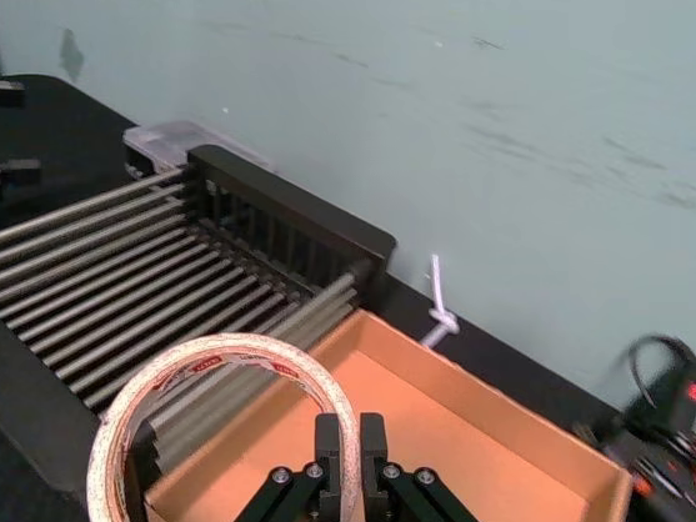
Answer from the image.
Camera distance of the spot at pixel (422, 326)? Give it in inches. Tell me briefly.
17.0 inches, roughly.
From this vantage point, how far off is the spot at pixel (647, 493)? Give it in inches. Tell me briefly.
It's 11.8 inches away.
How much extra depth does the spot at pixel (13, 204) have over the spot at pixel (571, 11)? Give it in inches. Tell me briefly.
The gap is 6.5 inches.
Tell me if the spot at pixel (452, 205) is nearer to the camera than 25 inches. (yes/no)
Yes
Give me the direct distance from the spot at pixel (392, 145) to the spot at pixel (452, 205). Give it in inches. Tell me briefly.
Approximately 3.0 inches.
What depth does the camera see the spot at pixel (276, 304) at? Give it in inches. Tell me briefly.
16.2 inches, roughly.
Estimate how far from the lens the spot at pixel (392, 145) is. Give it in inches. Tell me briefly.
Somewhere near 17.4 inches.
